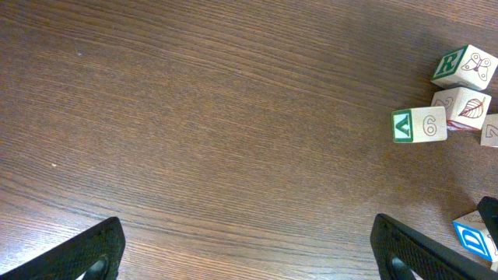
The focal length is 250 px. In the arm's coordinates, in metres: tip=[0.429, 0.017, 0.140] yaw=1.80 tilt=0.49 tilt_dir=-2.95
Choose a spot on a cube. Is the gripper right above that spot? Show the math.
Cube: at (465, 68)
Spot straight below the gripper: (245, 181)
Gap right in the picture ≈ 0.191 m
Gap up in the picture ≈ 0.102 m
Picture right, in the arm's axes = (cos(yaw), sin(yaw)) = (cos(1.80), sin(1.80)) = (-0.227, 0.974)
Picture up, in the arm's axes = (-sin(yaw), cos(yaw)) = (-0.974, -0.227)
Move = gap right × picture right + gap up × picture up = 0.191 × (-0.227, 0.974) + 0.102 × (-0.974, -0.227) = (-0.143, 0.163) m
Target = tip + move = (0.429, 0.017) + (-0.143, 0.163) = (0.286, 0.180) m
Length of the move = √((-0.143)² + 0.163²) = 0.217 m
Lined up (within 0.02 m)? 0.217 ≥ 0.02, so no
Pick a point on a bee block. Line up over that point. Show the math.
Bee block: at (465, 103)
Spot straight below the gripper: (245, 181)
Gap right in the picture ≈ 0.190 m
Gap up in the picture ≈ 0.072 m
Picture right, in the arm's axes = (cos(yaw), sin(yaw)) = (cos(1.80), sin(1.80)) = (-0.227, 0.974)
Picture up, in the arm's axes = (-sin(yaw), cos(yaw)) = (-0.974, -0.227)
Move = gap right × picture right + gap up × picture up = 0.190 × (-0.227, 0.974) + 0.072 × (-0.974, -0.227) = (-0.113, 0.169) m
Target = tip + move = (0.429, 0.017) + (-0.113, 0.169) = (0.316, 0.186) m
Length of the move = √((-0.113)² + 0.169²) = 0.203 m
Already lined up (within 0.02 m)? 0.203 ≥ 0.02, so no
